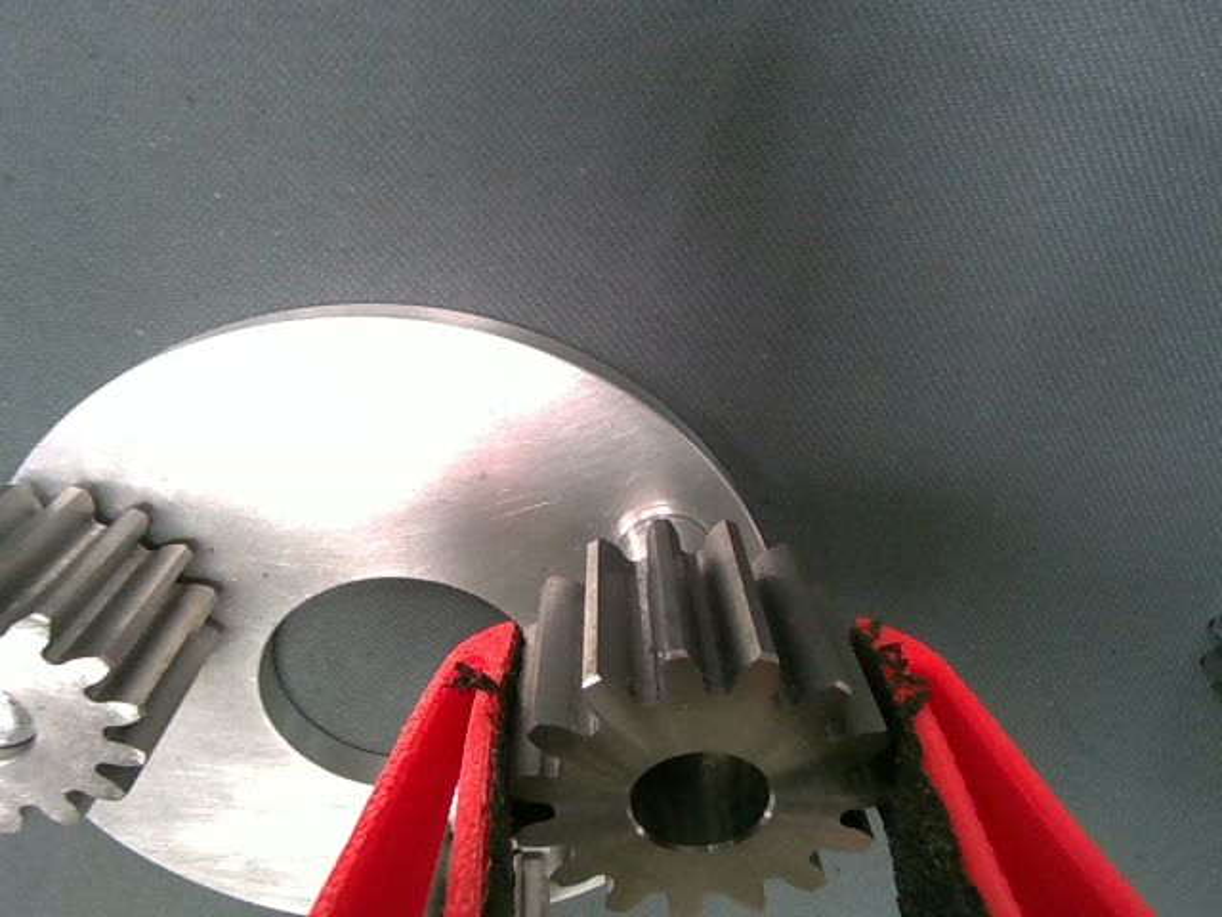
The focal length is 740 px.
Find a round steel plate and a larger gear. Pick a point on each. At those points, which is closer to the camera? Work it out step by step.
Round steel plate: pixel (346, 444), depth ≈ 10.8 cm
Larger gear: pixel (707, 734), depth ≈ 7.4 cm
Depths: 7.4 < 10.8
Closer: larger gear
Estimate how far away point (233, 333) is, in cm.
10.0
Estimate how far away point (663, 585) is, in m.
0.080
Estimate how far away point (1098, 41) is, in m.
0.097
